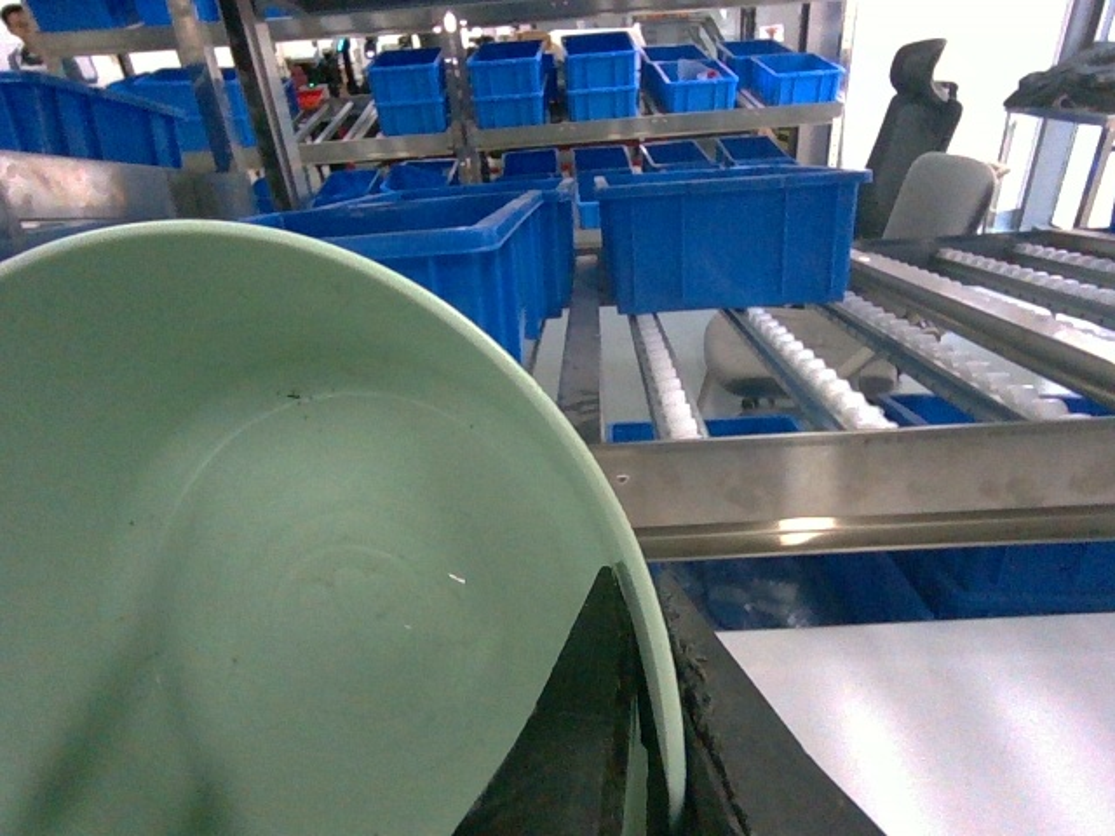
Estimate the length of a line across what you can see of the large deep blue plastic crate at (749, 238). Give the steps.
Real size ≈ 33.1 cm
Edges: (603, 244), (850, 235)
Apparent size = √((850 - 603)² + (244 - 235)²) = 247 px
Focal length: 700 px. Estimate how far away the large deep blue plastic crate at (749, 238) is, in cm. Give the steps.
Depth = focal length · real size / apparent size = 700 · 33.1 / 247 = 93.8 cm
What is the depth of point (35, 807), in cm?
11.3
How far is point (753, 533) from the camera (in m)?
0.535
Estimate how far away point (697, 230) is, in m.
0.922
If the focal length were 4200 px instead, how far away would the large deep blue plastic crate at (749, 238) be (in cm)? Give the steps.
Depth = focal length · real size / apparent size = 4200 · 33.1 / 247 = 562.8 cm
